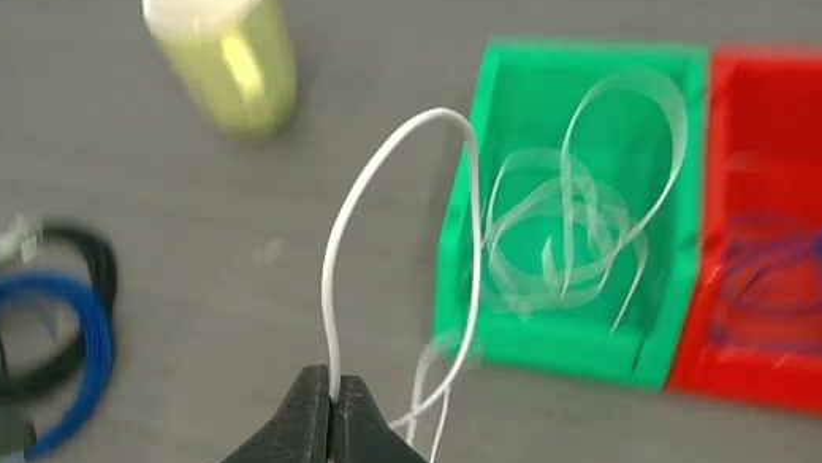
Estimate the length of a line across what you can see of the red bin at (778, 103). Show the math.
Physical size ≈ 18.5 cm
Edges: (757, 403), (804, 51)
Apparent size = sqrt((804 - 757)^2 + (403 - 51)^2) = 355 px
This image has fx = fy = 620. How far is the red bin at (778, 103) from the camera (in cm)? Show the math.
Distance = focal length * physical size / apparent size = 620 * 18.5 / 355 = 32.3 cm
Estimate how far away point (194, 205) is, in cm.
46.7
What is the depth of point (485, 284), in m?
0.384
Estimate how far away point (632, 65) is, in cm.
34.2
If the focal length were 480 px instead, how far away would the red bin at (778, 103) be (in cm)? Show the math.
Distance = focal length * physical size / apparent size = 480 * 18.5 / 355 = 25.0 cm
